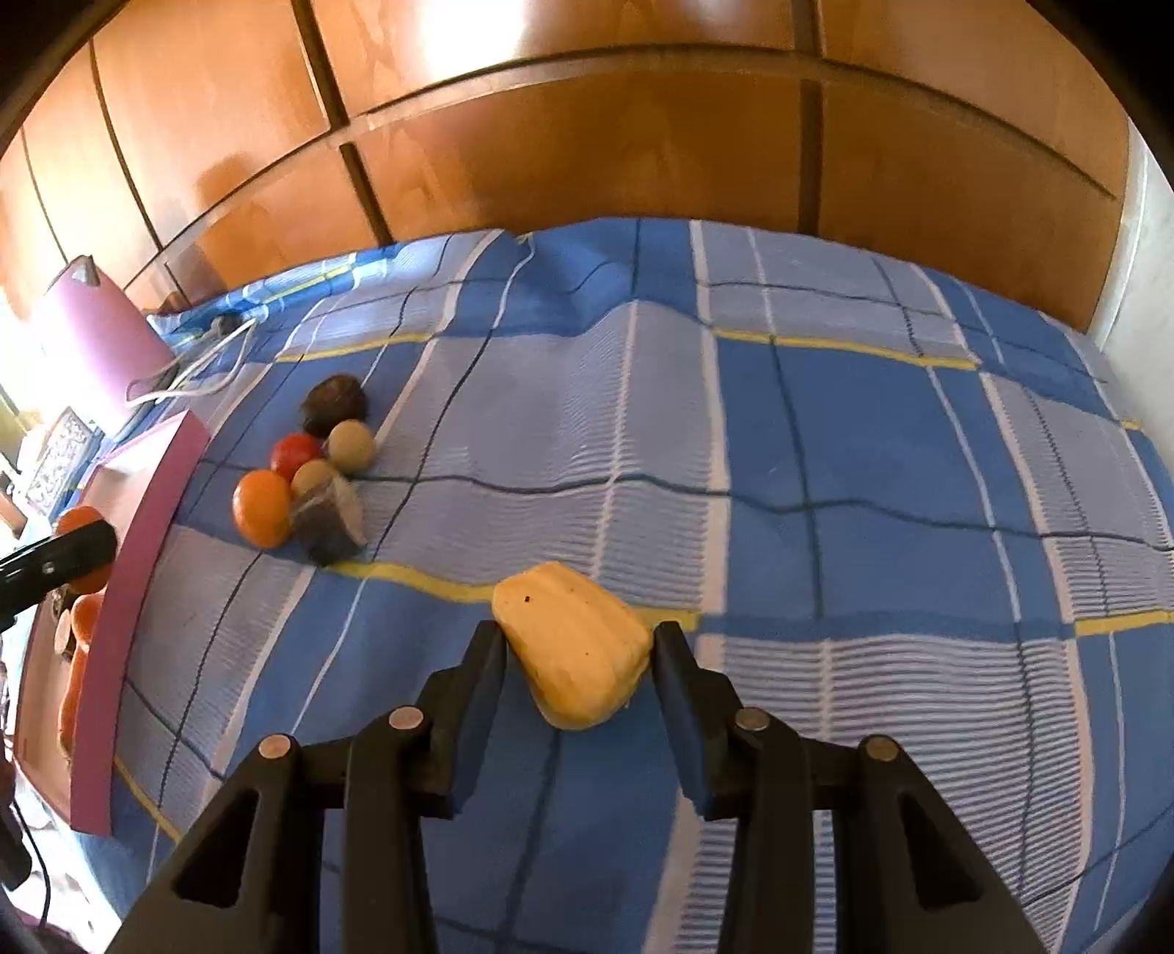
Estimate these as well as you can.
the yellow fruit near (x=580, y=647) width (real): 3.2cm
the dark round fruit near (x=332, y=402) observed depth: 21.6cm
